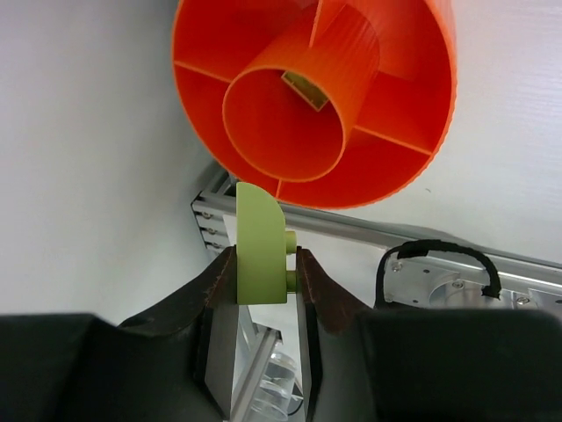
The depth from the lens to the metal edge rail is 35.5 centimeters.
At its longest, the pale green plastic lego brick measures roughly 4.4 centimeters.
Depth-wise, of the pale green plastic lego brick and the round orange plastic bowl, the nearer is the pale green plastic lego brick.
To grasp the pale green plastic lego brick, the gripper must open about 2.5 centimeters.
